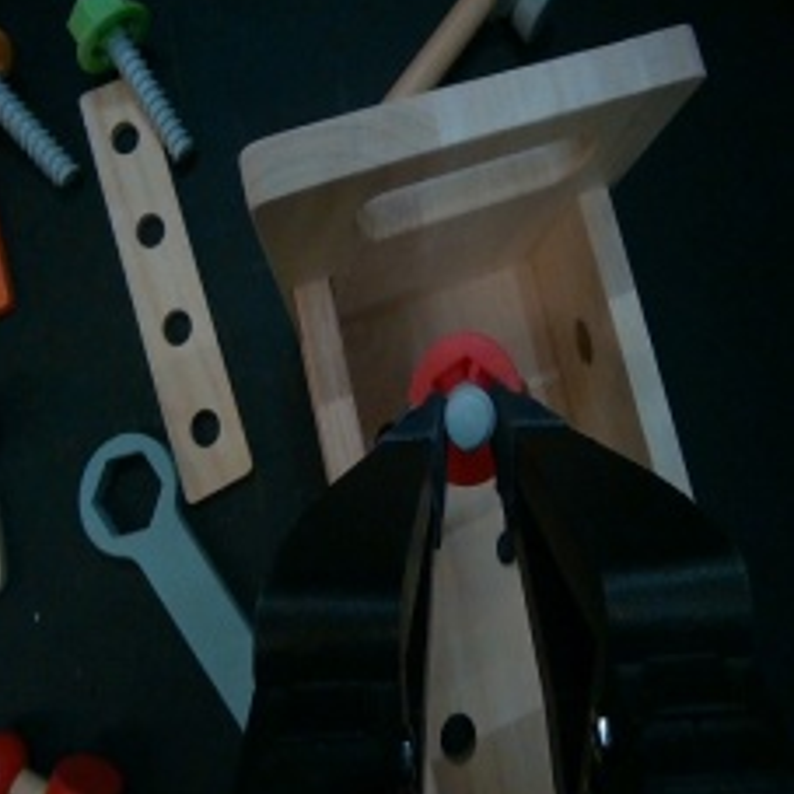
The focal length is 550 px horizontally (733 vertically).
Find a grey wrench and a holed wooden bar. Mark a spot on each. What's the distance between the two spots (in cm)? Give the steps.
Grey wrench: at (152, 515), depth ≈ 23.1 cm
Holed wooden bar: at (162, 257), depth ≈ 24.4 cm
Difference across the image ≈ 8.4 cm
Depth difference = 24.4 − 23.1 = 1.3 cm
Straight-line distance = √(difference across the image² + depth difference²) = √(8.4² + 1.3²) = 8.5 cm
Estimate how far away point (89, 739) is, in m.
0.216
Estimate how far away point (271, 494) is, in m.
0.236
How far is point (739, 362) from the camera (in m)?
0.272
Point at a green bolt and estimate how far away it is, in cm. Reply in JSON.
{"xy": [99, 40], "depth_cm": 24.2}
